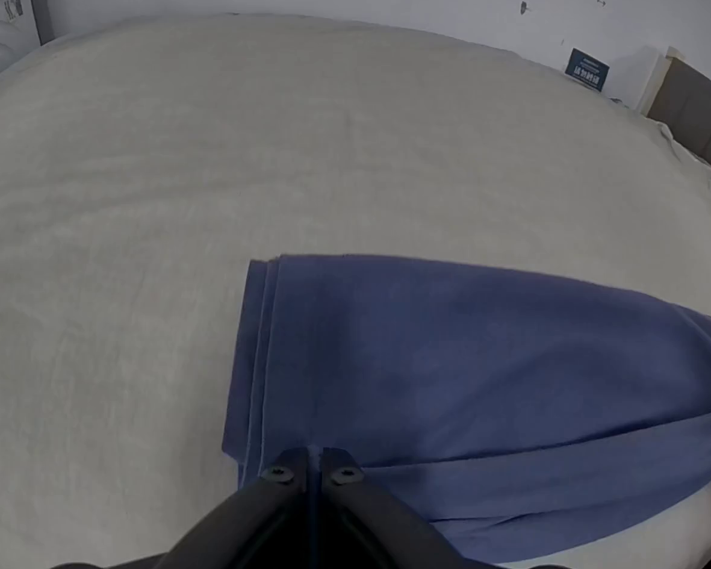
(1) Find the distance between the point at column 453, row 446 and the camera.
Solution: 13.0 cm.
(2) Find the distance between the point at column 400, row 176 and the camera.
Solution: It's about 24.5 cm away.
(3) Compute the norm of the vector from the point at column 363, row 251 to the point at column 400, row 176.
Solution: Around 8.7 cm, point to point.
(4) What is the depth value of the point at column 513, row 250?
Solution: I'd say 21.8 cm.
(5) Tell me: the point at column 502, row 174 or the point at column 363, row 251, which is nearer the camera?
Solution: The point at column 363, row 251 is nearer the lens.
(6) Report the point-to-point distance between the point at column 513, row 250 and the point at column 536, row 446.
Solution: Roughly 13.0 cm.
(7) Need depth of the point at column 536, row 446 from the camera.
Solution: It's about 13.4 cm away.
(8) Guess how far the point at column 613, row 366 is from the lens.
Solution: About 15.6 cm from the camera.
